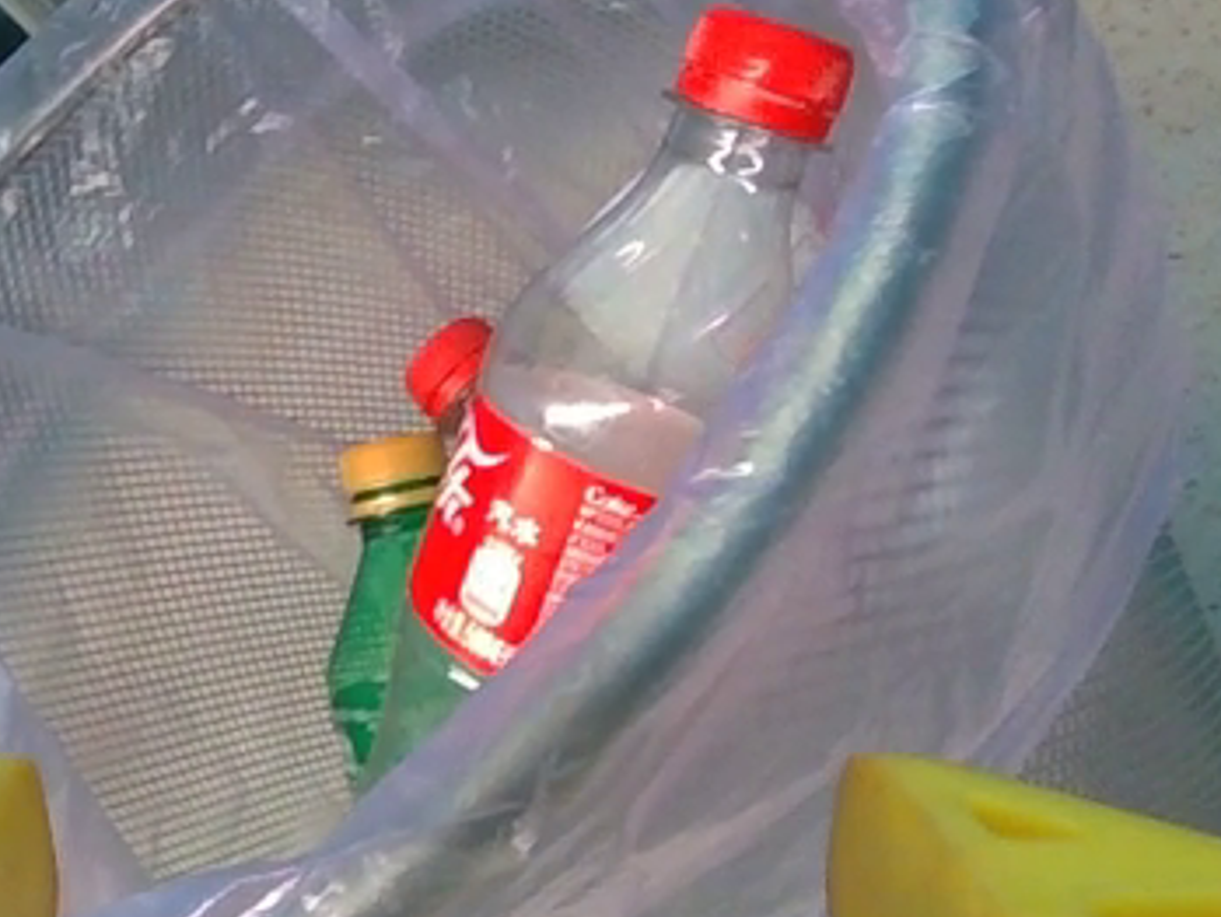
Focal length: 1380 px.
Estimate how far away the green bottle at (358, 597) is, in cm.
36.0
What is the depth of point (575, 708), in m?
0.118
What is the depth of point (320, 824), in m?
0.361
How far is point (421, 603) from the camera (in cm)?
27.1
